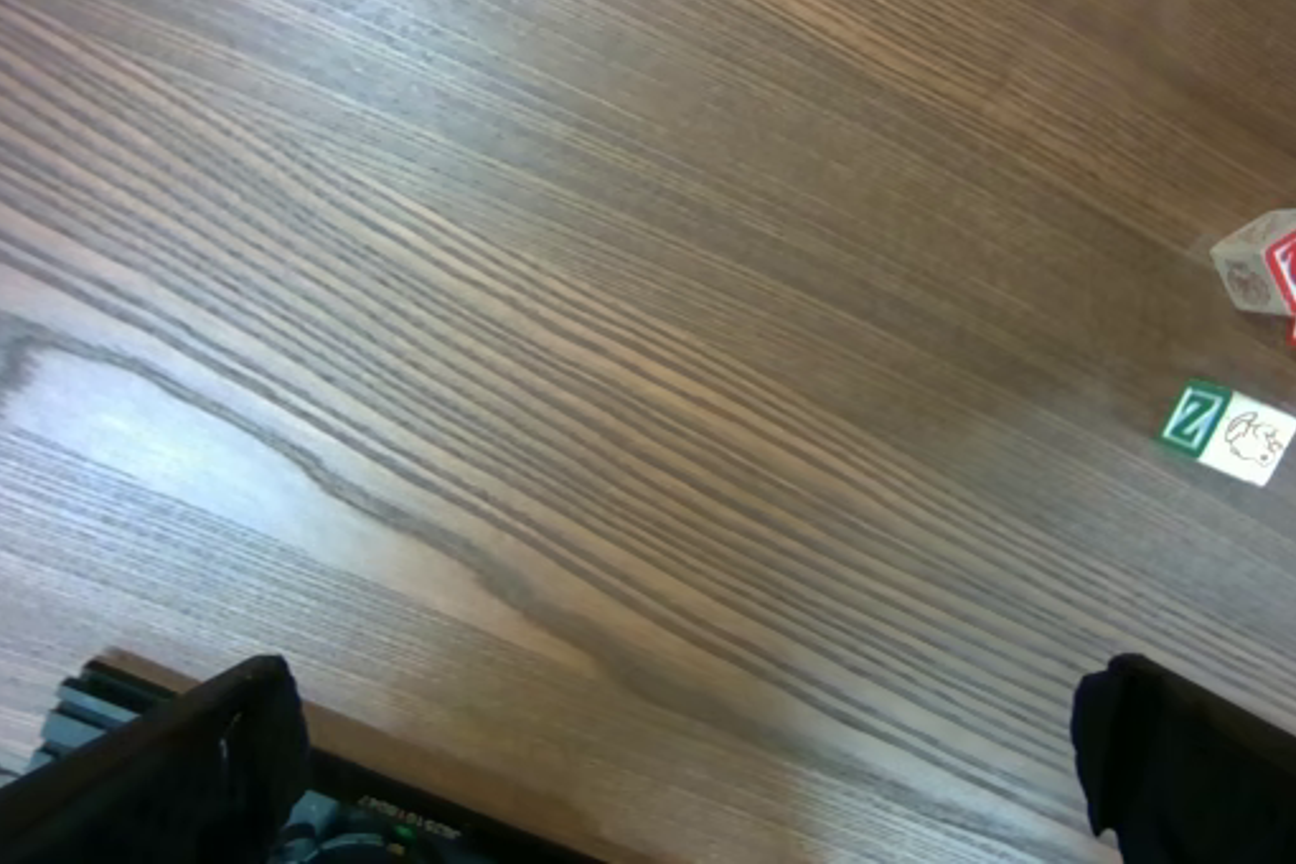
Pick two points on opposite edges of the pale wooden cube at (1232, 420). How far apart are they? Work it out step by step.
Physical span ≈ 3.1 cm
Opposite edges: (1212, 468), (1244, 394)
Span in the image = sqrt((1244 - 1212)^2 + (468 - 394)^2) = 81 px
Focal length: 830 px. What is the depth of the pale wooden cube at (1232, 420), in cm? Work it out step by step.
Depth = focal length * physical span / span in the image = 830 * 3.1 / 81 = 31.8 cm
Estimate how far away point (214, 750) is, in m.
0.08
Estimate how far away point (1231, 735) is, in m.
0.07
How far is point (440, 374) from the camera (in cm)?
32.5
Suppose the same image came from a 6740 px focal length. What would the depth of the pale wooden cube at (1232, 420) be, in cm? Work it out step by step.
Depth = focal length * physical span / span in the image = 6740 * 3.1 / 81 = 258.0 cm
